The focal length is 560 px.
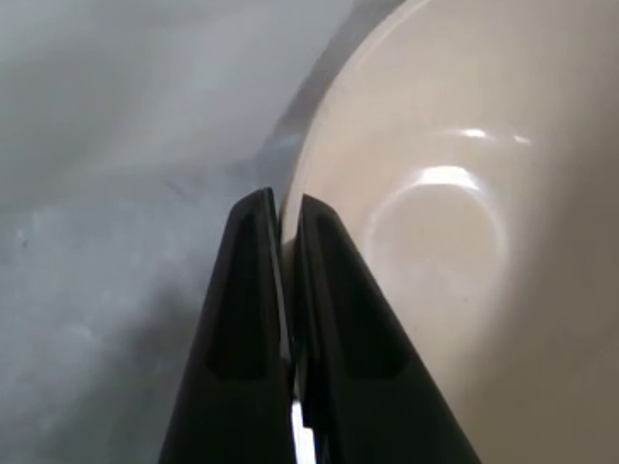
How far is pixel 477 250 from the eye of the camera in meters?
0.179

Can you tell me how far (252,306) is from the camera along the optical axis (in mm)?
87

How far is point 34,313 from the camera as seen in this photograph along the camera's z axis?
24.59 inches

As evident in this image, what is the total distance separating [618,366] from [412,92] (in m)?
0.099

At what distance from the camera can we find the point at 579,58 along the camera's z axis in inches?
6.04

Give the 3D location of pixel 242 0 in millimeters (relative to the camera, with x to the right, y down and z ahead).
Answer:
(-33, -112, 269)

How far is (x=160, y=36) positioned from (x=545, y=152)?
7.44 inches

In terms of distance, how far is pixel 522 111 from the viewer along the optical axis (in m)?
0.167

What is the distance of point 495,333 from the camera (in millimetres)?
179

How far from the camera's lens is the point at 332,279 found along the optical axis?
9.2 cm

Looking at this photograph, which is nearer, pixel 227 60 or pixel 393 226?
pixel 393 226

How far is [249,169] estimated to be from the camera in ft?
2.412

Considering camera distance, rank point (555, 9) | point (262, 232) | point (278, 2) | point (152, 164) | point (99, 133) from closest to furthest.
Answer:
point (262, 232) → point (555, 9) → point (278, 2) → point (99, 133) → point (152, 164)

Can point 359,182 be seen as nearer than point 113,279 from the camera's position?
Yes

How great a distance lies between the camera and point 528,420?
0.169 m

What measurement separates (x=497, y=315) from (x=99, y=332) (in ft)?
1.863

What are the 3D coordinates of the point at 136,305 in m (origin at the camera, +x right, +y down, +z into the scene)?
(-0.212, 0.090, 0.664)

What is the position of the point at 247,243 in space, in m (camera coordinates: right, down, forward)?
(-0.011, 0.002, 0.099)

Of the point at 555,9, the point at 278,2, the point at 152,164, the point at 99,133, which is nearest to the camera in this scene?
the point at 555,9

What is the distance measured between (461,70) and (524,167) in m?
0.042

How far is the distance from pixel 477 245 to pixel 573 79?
0.175 ft

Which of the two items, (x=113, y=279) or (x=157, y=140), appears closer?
(x=157, y=140)

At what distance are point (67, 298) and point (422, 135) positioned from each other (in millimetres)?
585
